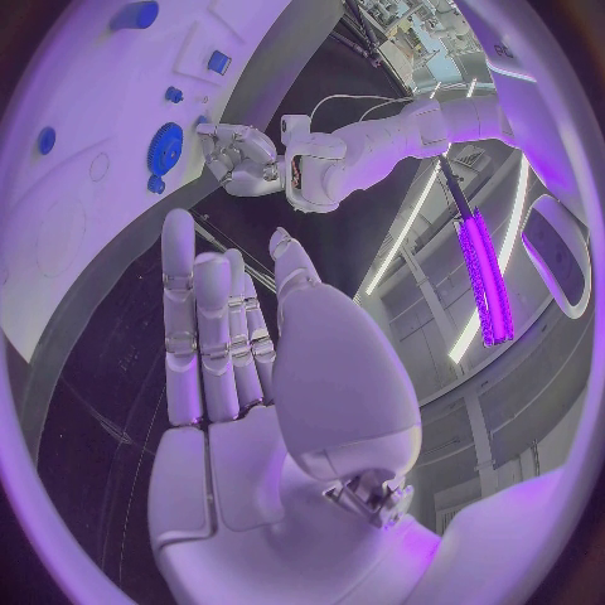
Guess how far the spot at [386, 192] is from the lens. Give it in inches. 46.4
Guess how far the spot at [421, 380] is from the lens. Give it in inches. 77.1
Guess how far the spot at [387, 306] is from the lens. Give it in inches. 115.9
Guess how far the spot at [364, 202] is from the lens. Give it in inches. 46.8
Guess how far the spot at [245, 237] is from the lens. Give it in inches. 43.9
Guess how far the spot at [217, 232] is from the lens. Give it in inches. 40.3
